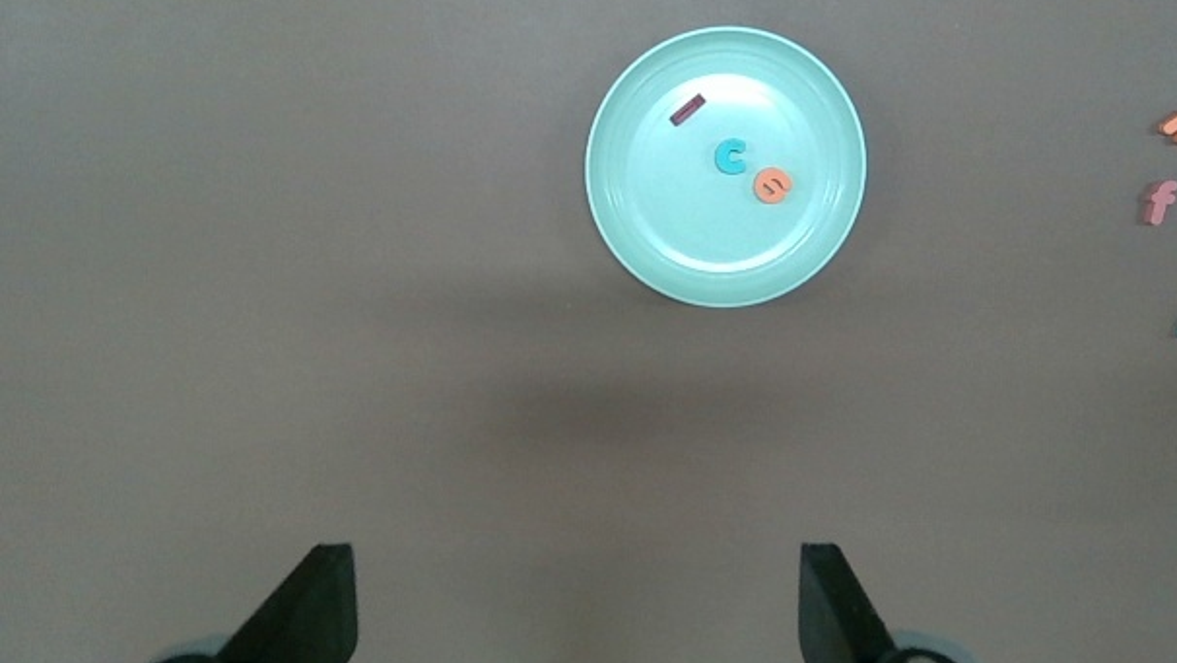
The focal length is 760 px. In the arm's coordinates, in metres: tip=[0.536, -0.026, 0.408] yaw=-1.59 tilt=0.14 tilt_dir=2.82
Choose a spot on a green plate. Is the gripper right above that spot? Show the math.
Green plate: at (632, 220)
Where the gripper would land: (635, 239)
Error right in the picture ~ -0.002 m
Error up in the picture ~ 0.014 m
Picture right, in the arm's axes = (cos(yaw), sin(yaw)) = (cos(-1.59), sin(-1.59)) = (-0.019, -1.000)
Picture up, in the arm's axes = (-sin(yaw), cos(yaw)) = (1.000, -0.019)
Move = error right * picture right + error up * picture up = -0.002 * (-0.019, -1.000) + 0.014 * (1.000, -0.019) = (0.014, 0.002) m
New position = tip + move = (0.536, -0.026) + (0.014, 0.002) = (0.550, -0.024) m
Distance to move = sqrt(0.014**2 + 0.002**2) = 0.014 m
Lined up (within 0.02 m)? 0.014 < 0.02, so yes
